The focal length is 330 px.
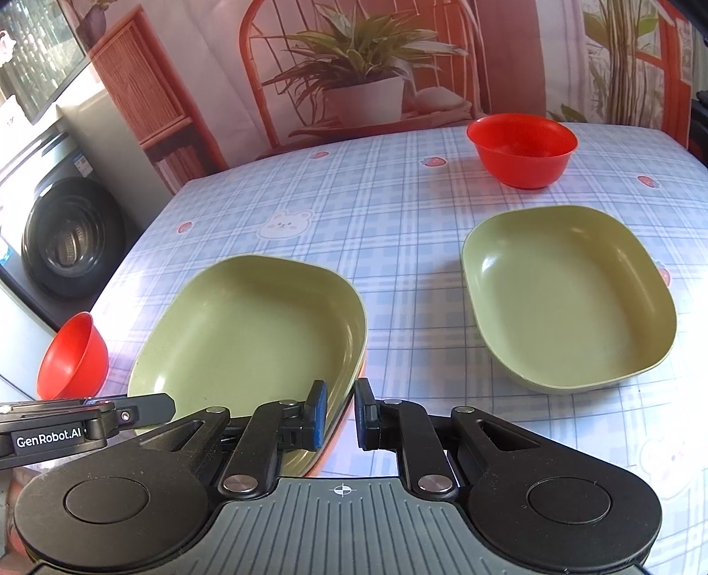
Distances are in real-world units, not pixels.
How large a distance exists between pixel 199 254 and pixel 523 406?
14.90 inches

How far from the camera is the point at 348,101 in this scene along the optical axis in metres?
0.515

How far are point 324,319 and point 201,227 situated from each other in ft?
1.063

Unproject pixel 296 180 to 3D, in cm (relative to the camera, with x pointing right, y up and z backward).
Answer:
(-6.4, 17.4, -42.8)

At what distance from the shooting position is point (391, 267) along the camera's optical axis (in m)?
0.272

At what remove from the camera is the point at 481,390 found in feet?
0.605

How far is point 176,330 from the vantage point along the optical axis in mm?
213

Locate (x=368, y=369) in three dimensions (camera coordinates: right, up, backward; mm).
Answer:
(17, -41, -217)

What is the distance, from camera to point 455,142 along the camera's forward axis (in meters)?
0.386

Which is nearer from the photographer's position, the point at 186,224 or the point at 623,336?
the point at 623,336

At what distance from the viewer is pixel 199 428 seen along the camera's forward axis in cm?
7.6

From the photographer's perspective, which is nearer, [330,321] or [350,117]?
[330,321]

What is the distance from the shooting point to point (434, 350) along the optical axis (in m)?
0.212

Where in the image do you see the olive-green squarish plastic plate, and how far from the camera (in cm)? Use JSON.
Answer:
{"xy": [252, 336], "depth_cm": 20.9}

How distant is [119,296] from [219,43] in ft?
1.560

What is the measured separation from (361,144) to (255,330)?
0.362 meters

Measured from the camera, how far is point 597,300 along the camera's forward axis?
187 mm

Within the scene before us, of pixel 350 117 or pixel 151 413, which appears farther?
pixel 350 117
